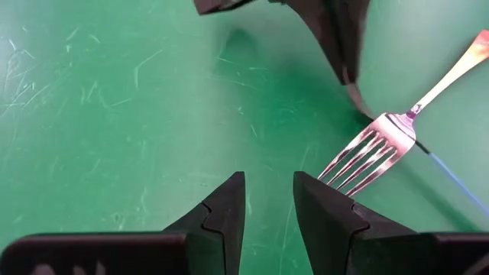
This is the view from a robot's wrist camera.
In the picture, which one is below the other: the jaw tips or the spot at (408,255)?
the spot at (408,255)
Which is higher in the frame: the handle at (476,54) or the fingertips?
the handle at (476,54)
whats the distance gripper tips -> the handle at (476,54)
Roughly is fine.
21cm
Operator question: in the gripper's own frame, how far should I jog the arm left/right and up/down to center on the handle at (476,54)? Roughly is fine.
right by 17cm, up by 5cm
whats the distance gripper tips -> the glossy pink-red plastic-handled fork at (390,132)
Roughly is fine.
10cm
